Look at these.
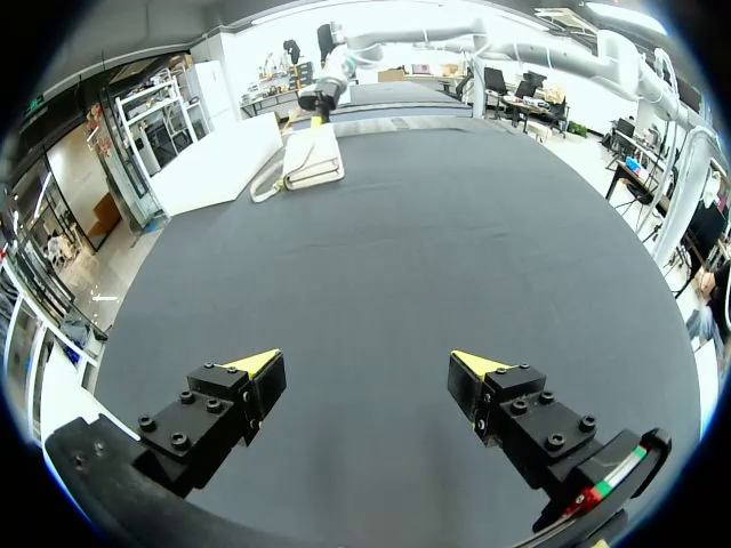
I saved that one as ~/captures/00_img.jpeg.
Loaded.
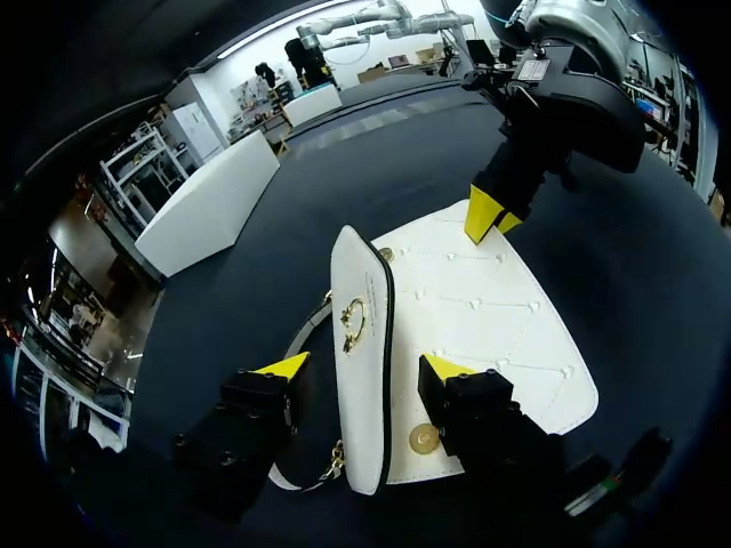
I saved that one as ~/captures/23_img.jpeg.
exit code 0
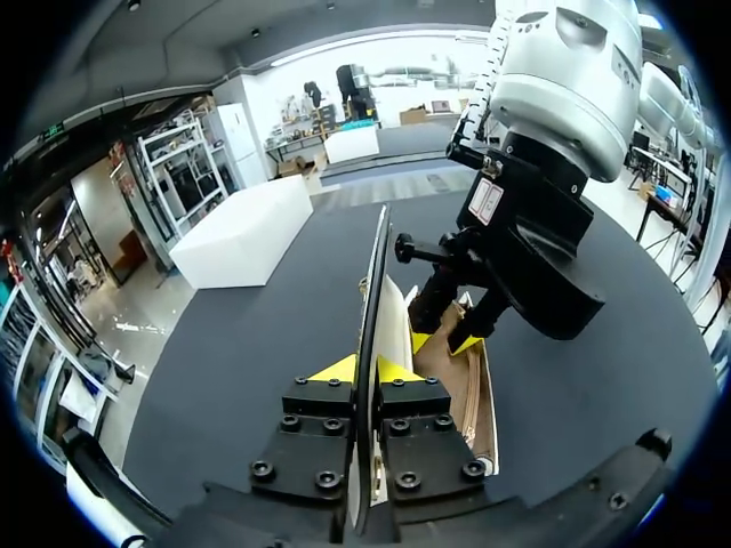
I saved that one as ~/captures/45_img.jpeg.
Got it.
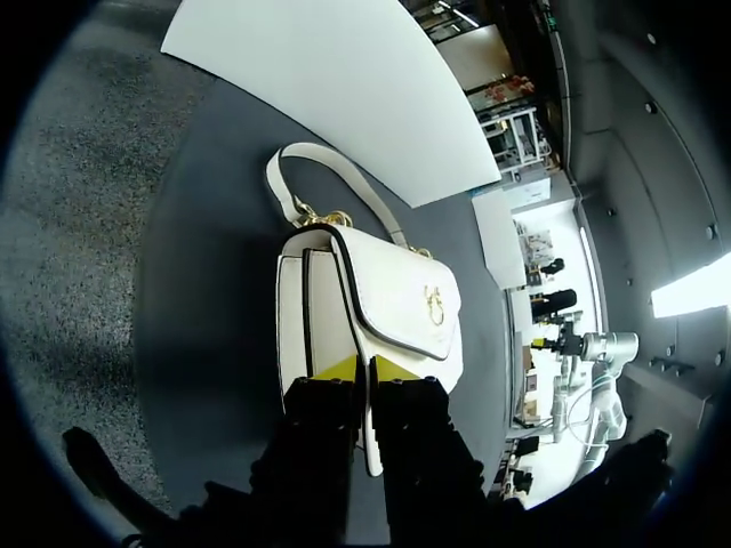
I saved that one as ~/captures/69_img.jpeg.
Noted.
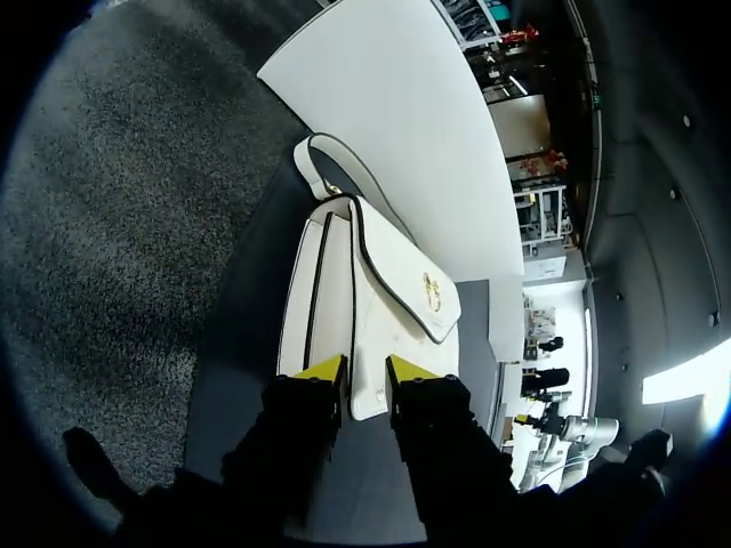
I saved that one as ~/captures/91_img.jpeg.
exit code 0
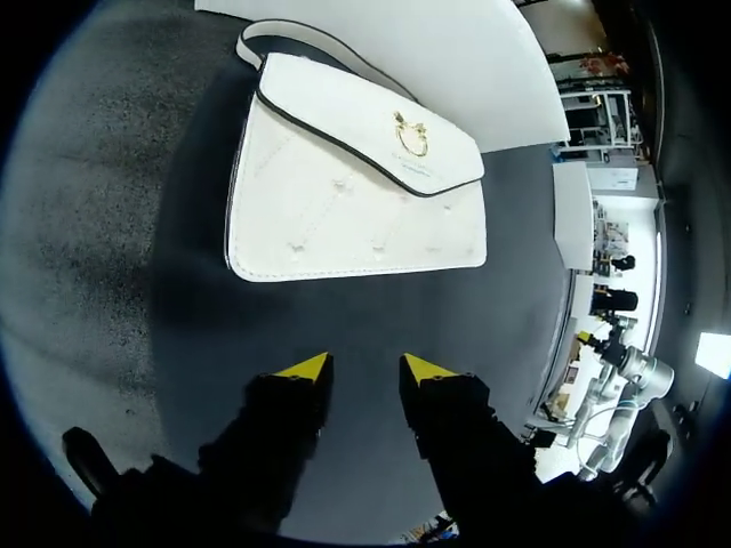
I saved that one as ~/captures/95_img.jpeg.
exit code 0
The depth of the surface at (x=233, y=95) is 12.3cm.
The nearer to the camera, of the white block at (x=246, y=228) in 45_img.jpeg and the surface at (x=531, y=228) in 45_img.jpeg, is the surface at (x=531, y=228) in 45_img.jpeg.
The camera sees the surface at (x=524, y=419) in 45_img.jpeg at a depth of 21.0cm.
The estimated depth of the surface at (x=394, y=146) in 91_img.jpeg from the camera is 18.1cm.
